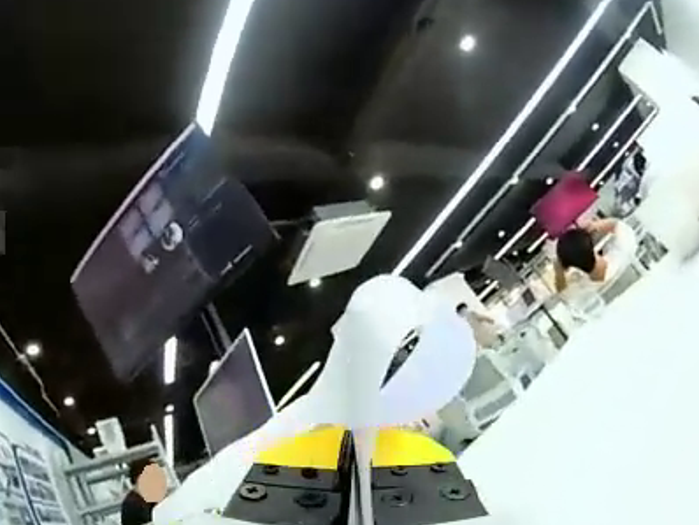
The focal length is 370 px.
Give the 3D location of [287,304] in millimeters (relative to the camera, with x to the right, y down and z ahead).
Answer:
(-740, 501, 4345)

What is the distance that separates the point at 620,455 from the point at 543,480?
82 mm

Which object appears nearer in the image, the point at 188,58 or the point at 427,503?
the point at 427,503

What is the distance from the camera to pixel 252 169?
2.67 metres

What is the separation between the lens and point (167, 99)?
1877 mm

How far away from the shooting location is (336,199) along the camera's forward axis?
3.41 metres

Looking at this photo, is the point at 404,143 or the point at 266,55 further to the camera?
the point at 404,143

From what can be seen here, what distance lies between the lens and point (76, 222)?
2095mm

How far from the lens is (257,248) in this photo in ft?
2.28

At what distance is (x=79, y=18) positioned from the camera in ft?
3.88

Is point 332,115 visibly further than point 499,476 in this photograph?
Yes

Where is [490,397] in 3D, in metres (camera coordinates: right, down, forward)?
(1.030, 0.990, 2.444)

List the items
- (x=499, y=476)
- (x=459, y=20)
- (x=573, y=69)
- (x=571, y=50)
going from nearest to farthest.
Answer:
(x=499, y=476)
(x=459, y=20)
(x=571, y=50)
(x=573, y=69)

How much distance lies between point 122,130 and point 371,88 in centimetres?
180.5

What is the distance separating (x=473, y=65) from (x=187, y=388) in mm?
4865

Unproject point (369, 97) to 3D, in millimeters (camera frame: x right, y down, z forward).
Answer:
(154, -1274, 2662)

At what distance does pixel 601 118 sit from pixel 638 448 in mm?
6560

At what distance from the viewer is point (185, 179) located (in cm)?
73.4

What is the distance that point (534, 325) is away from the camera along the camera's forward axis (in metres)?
3.23

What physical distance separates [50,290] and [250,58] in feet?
7.84

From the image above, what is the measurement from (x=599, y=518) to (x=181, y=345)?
4177mm

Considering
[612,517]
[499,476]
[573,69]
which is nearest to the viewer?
[612,517]

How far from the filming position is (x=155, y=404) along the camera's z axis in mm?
4238
